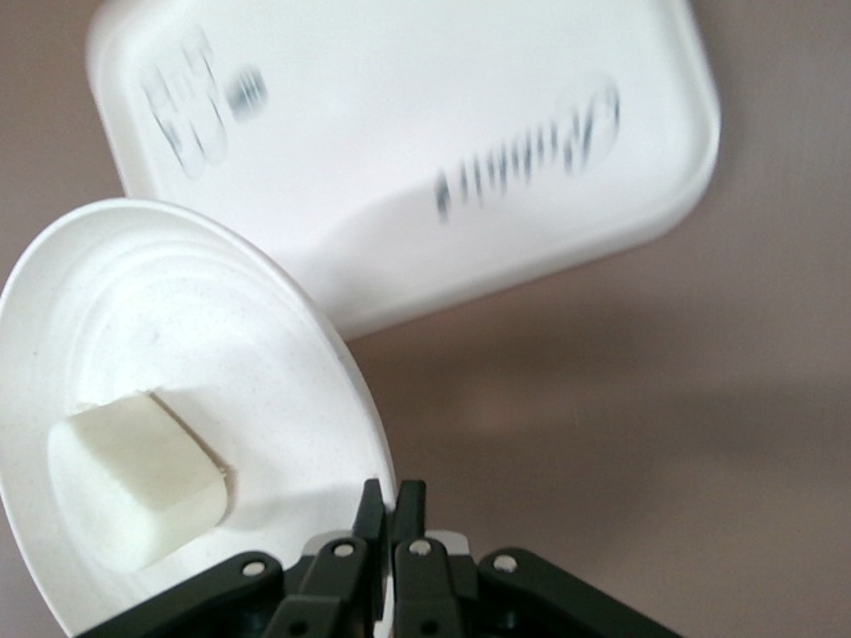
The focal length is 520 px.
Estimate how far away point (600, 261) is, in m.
0.213
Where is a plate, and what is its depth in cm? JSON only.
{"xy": [254, 334], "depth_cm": 17.5}
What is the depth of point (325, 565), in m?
0.111
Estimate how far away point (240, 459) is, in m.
0.188
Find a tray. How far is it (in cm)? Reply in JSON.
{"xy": [426, 80], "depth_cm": 23.1}
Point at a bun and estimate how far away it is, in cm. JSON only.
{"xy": [134, 485], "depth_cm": 17.0}
